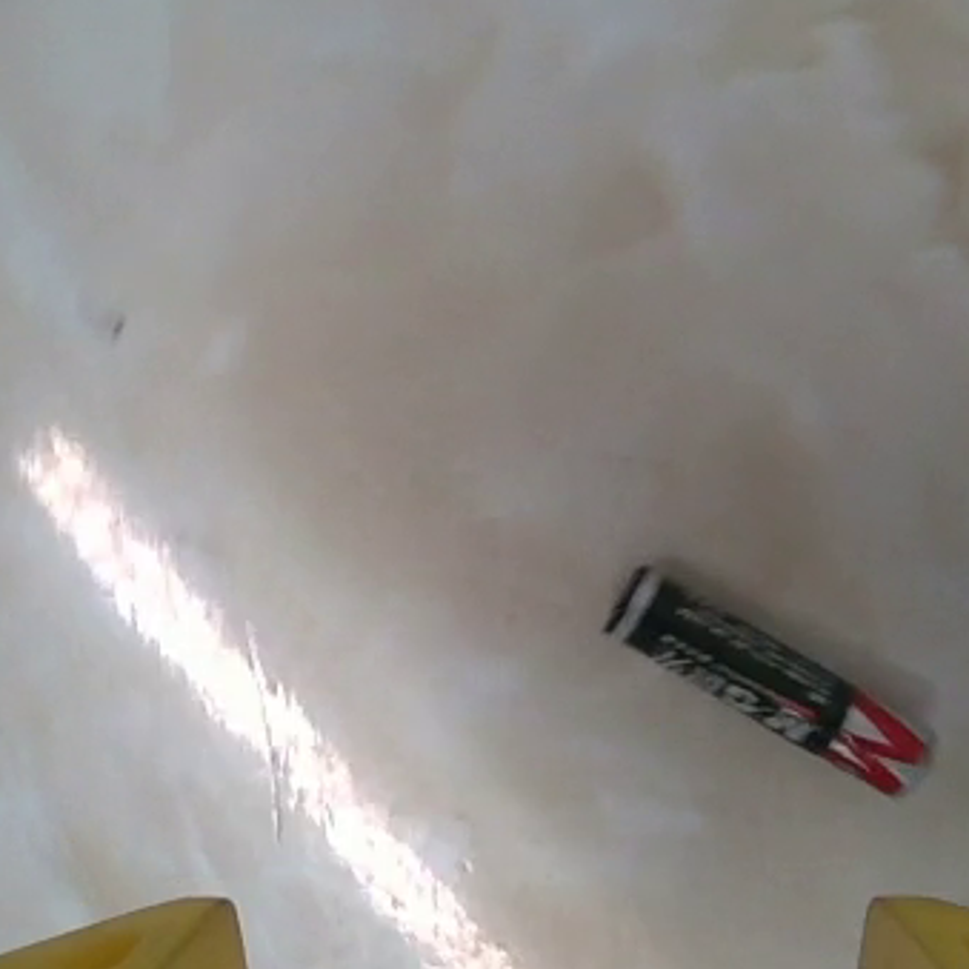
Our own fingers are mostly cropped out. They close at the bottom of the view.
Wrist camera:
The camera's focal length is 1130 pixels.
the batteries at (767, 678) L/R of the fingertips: Right.
